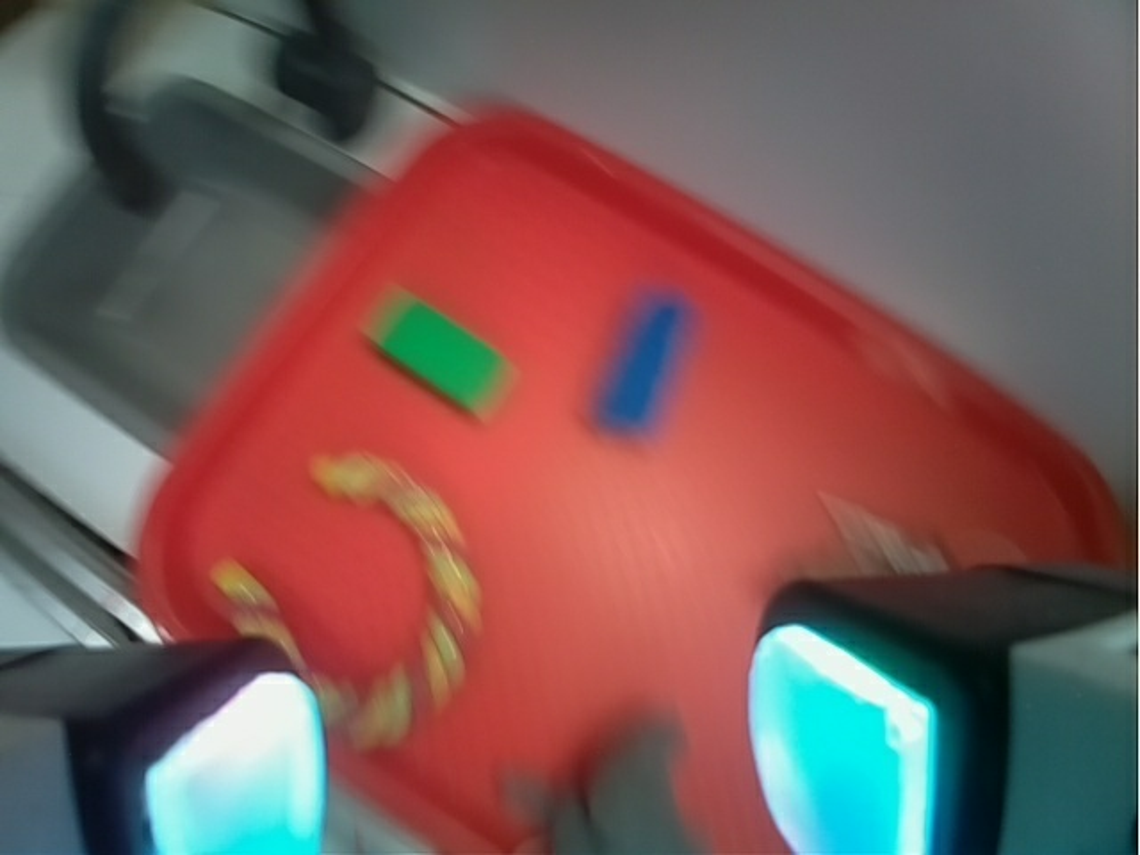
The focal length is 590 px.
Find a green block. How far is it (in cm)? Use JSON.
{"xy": [439, 351], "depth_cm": 26.4}
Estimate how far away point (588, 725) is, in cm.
24.3
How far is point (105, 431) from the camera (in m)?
0.267
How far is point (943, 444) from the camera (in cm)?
27.6
